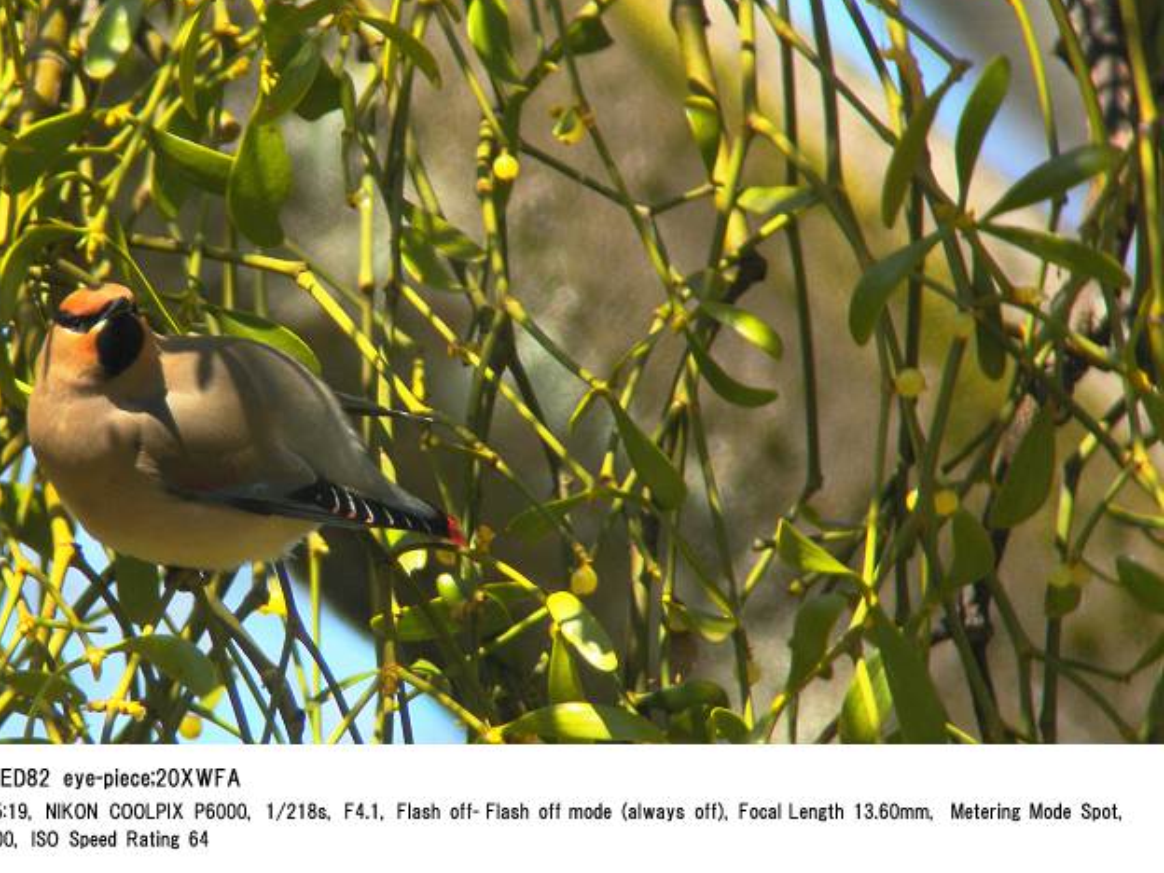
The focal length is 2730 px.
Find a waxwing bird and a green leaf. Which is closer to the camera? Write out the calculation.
Waxwing bird: pixel (198, 443), depth ≈ 84.9 cm
Green leaf: pixel (582, 724), depth ≈ 71.3 cm
Depths: 71.3 < 84.9
Closer: green leaf
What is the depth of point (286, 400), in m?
0.836
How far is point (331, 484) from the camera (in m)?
0.818
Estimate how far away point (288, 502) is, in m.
0.822
